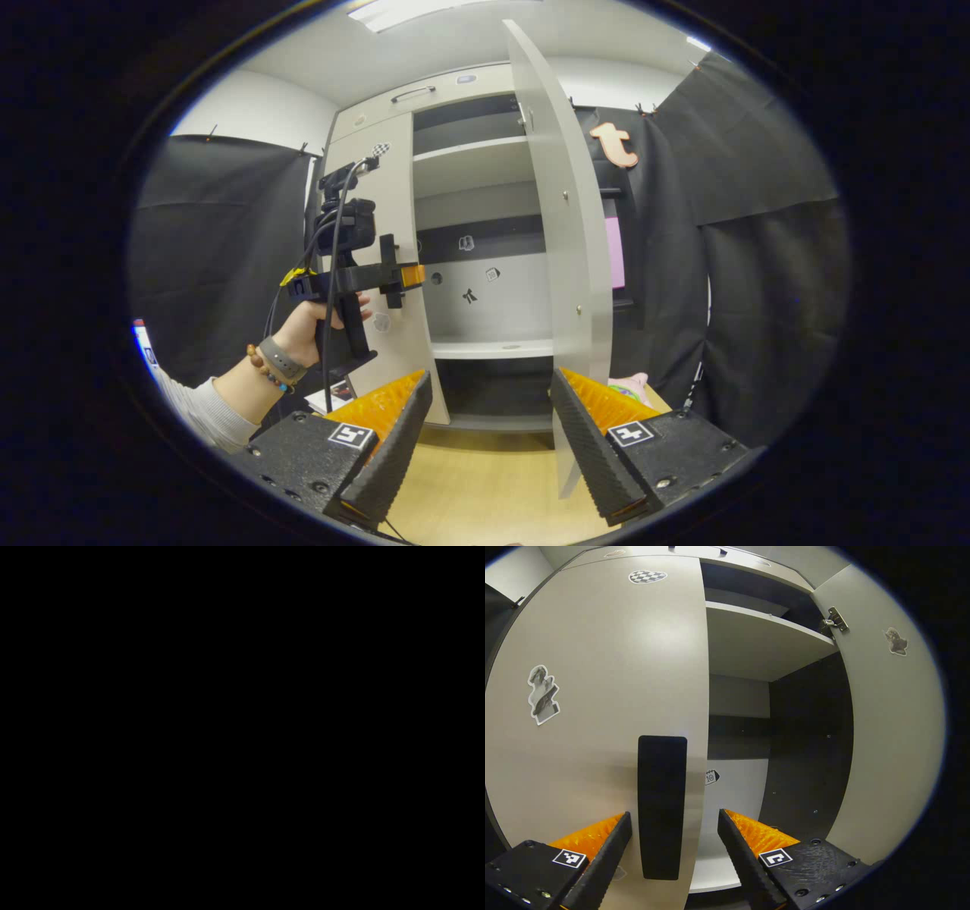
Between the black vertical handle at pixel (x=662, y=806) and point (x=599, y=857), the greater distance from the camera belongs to the black vertical handle at pixel (x=662, y=806).
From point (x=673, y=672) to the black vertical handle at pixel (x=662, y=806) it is 11.2 cm.
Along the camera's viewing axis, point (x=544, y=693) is 9.5 cm out.
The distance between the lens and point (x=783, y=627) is 22.7 cm.
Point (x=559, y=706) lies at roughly 10.2 cm from the camera.
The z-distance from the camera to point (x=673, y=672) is 13.7 cm.
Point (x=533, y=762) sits 8.8 cm from the camera.
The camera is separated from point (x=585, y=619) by 11.0 cm.
